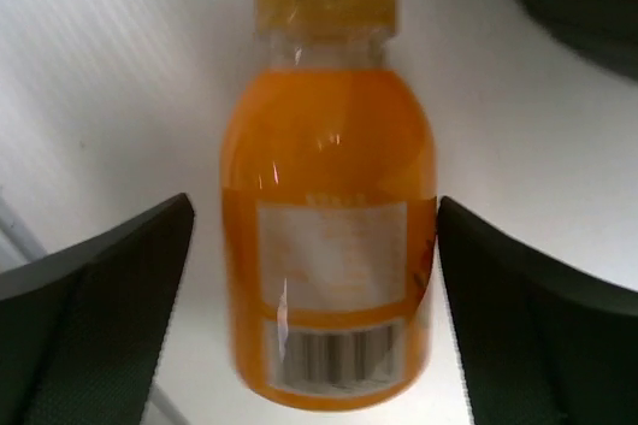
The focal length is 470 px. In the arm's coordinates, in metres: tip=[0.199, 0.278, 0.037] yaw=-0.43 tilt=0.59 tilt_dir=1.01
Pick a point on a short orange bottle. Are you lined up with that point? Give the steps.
Short orange bottle: pixel (328, 177)
Spot straight below the gripper: (312, 207)
Gap right in the picture ≈ 0.002 m
Gap up in the picture ≈ 0.023 m
Picture right, in the arm's axes = (cos(yaw), sin(yaw)) = (cos(-0.43), sin(-0.43)) = (0.909, -0.417)
Picture up, in the arm's axes = (-sin(yaw), cos(yaw)) = (0.417, 0.909)
Move = gap right * picture right + gap up * picture up = 0.002 * (0.909, -0.417) + 0.023 * (0.417, 0.909) = (0.011, 0.020) m
Target = tip + move = (0.199, 0.278) + (0.011, 0.020) = (0.210, 0.298) m
Distance to move = sqrt(0.011^2 + 0.020^2) = 0.023 m
Lined up (within 0.02 m)? 0.023 >= 0.02, so no
